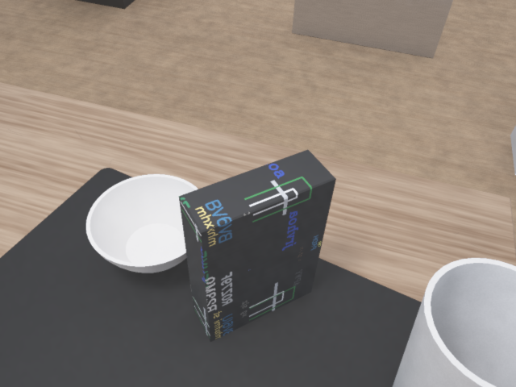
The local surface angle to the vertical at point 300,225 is 0 deg.
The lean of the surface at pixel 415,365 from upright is 6 deg.
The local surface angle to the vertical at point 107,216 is 27 deg.
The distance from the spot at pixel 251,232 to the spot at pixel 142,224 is 15.1 cm.
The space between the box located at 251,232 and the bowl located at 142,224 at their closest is 1.7 cm.
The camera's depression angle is 46 deg.
